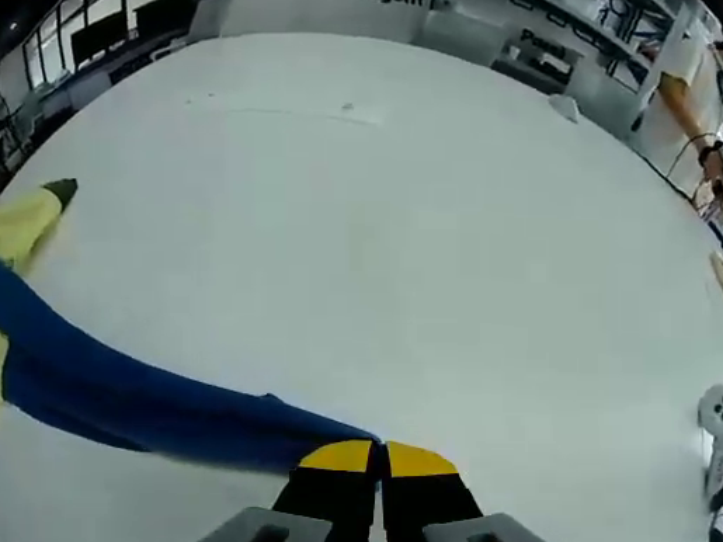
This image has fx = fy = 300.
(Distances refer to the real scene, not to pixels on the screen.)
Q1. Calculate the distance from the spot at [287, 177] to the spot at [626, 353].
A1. 0.316 metres

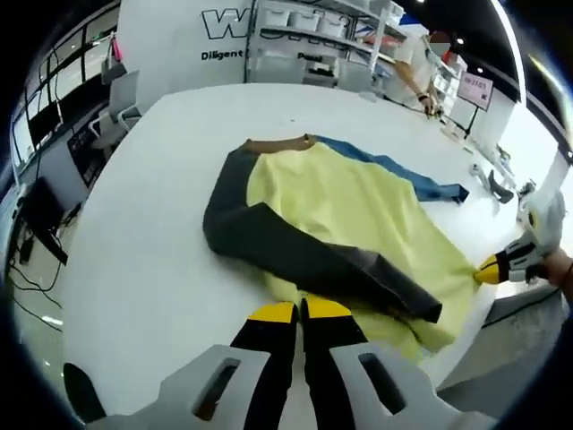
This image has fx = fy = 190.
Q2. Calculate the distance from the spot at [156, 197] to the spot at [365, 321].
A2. 0.305 metres

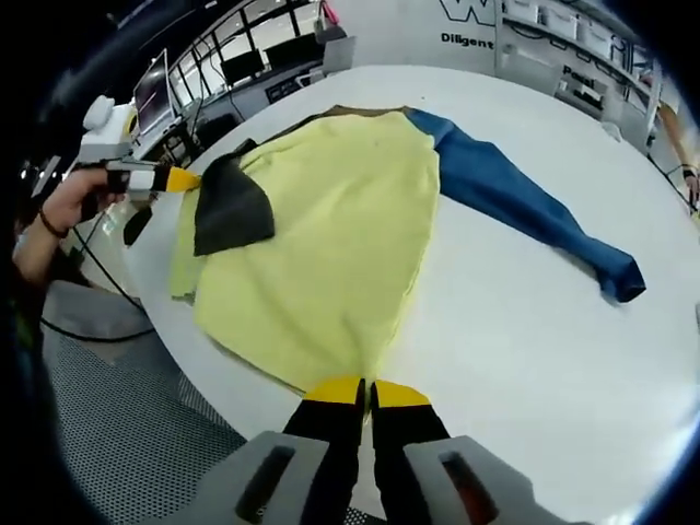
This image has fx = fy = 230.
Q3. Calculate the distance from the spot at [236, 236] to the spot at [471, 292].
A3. 0.201 metres

